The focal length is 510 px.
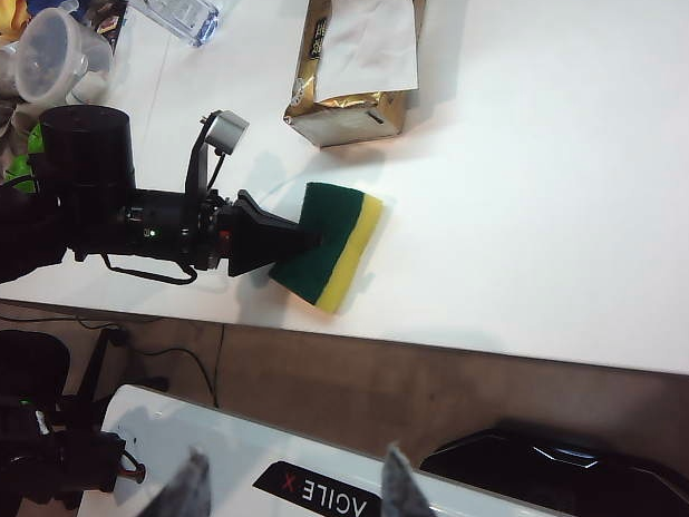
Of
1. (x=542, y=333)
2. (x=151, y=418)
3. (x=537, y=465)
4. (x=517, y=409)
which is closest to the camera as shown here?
(x=542, y=333)

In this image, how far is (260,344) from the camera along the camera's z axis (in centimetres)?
164.4

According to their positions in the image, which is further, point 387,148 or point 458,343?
point 387,148

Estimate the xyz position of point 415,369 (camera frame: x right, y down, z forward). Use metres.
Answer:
(0.179, 0.280, 1.278)

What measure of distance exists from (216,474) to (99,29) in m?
0.863

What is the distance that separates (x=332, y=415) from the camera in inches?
55.05

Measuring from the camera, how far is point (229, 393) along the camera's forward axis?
1.677 meters

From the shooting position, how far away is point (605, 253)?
311mm

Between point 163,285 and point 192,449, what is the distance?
20.2cm

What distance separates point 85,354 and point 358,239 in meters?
2.091

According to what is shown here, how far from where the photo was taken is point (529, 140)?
0.362 m

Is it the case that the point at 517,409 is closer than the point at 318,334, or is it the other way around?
the point at 318,334

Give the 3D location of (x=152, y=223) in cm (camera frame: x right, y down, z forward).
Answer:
(-14.9, -2.7, 39.3)

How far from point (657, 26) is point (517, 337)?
220 mm

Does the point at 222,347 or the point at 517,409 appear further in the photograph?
the point at 222,347

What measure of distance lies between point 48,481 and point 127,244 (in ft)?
0.865

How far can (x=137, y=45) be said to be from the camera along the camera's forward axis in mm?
843

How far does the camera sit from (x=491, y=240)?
1.181 feet

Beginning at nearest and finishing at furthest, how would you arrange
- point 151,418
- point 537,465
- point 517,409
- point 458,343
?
point 458,343 → point 151,418 → point 537,465 → point 517,409

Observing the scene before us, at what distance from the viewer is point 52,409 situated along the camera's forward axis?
0.530 metres

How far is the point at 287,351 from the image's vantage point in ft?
5.140

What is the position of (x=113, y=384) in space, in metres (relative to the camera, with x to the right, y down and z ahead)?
(-0.962, 0.526, 2.124)

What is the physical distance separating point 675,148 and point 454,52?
19.3cm
